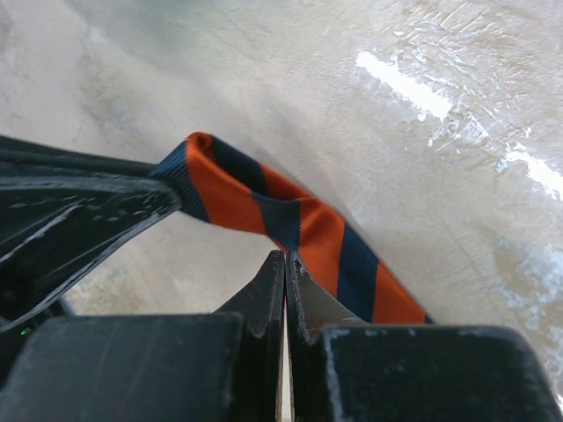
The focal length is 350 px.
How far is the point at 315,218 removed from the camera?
17.0cm

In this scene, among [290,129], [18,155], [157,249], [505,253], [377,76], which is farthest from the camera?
[157,249]

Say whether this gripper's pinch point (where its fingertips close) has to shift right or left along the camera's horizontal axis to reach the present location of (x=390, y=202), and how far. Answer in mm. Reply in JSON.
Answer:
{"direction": "right", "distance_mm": 50}

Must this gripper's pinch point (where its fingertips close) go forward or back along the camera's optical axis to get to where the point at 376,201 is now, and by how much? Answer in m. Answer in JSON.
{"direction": "forward", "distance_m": 0.021}

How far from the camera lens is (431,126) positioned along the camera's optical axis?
0.156 meters

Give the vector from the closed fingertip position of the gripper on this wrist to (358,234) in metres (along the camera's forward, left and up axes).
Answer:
(0.026, -0.037, 0.009)

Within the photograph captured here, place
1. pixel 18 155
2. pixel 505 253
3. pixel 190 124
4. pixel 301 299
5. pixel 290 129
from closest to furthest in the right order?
pixel 301 299, pixel 18 155, pixel 505 253, pixel 290 129, pixel 190 124

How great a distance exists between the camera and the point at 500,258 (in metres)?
0.146

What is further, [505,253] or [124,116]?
[124,116]

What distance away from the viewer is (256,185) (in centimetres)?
15.6

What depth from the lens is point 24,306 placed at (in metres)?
0.130

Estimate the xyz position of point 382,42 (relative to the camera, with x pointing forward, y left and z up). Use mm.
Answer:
(163, -45, 83)

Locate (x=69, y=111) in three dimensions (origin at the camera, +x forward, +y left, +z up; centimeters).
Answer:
(29.3, 18.8, 9.0)

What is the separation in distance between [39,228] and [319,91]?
0.456 ft

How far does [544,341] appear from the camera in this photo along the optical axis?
141mm

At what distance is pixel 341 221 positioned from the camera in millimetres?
175

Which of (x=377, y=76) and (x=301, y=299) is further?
(x=377, y=76)

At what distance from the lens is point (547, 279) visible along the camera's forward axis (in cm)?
13.9

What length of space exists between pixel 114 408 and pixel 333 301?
0.070 meters

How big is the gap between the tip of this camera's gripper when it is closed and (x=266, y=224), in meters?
0.020

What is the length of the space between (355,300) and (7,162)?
0.152 m

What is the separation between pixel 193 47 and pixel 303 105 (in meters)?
0.091

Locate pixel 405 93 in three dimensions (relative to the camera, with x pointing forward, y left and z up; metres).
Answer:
(0.160, -0.054, 0.057)

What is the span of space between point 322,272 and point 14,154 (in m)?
0.135

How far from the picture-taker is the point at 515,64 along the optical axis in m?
0.138

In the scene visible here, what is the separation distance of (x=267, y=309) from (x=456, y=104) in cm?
12.4

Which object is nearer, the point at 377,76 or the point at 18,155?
the point at 18,155
